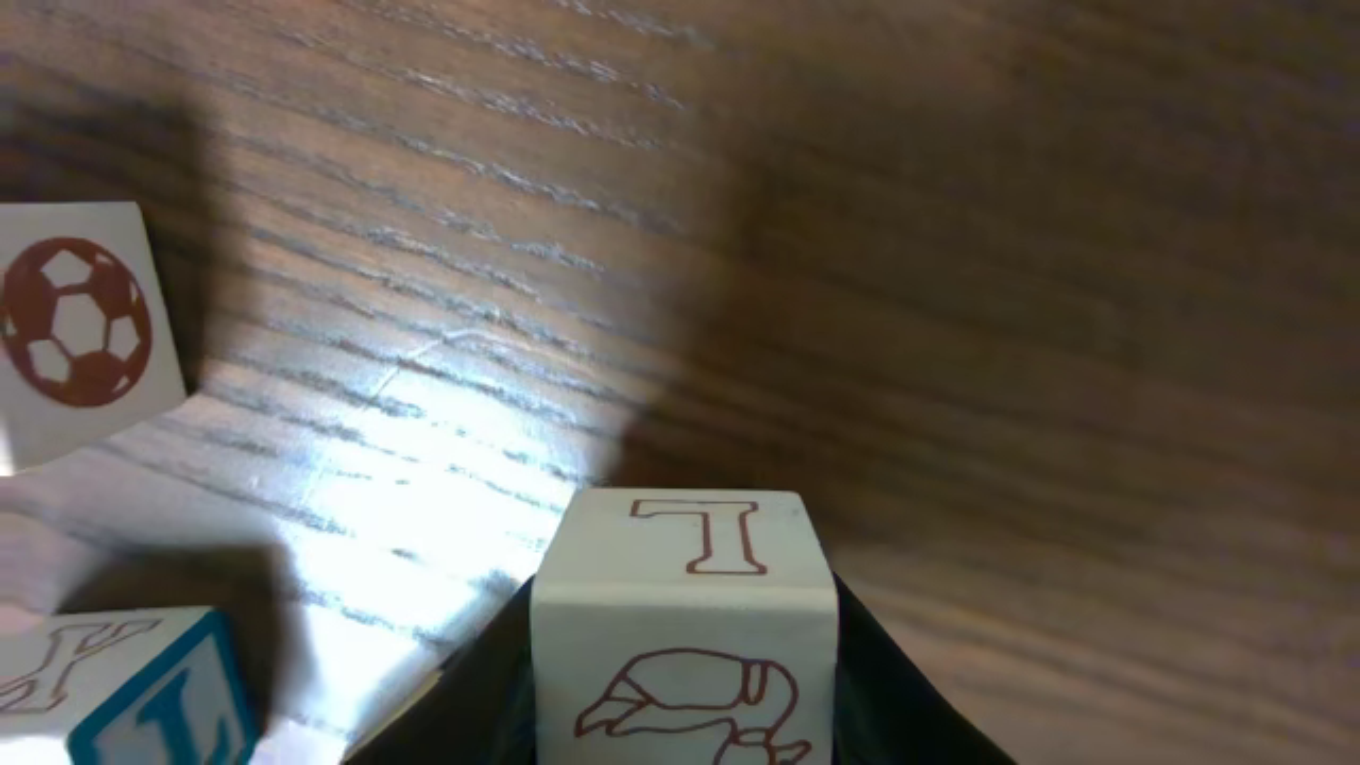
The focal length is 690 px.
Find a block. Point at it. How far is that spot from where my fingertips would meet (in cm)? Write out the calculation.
Where the fingertips would meet: at (672, 632), depth ≈ 9.5 cm
Block: at (683, 602), depth ≈ 7.2 cm
Ahead = object depth − fingertip depth = 7.2 − 9.5 = -2.3 cm
Right of the fingertips ≈ 0.1 cm
Down from the fingertips ≈ -1.2 cm
Total distance = √(ahead² + right² + down²) = √((-2.3)² + 0.1² + (-1.2)²) = 2.6 cm
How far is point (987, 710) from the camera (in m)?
0.115
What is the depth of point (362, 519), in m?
0.110
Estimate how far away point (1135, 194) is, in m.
0.093
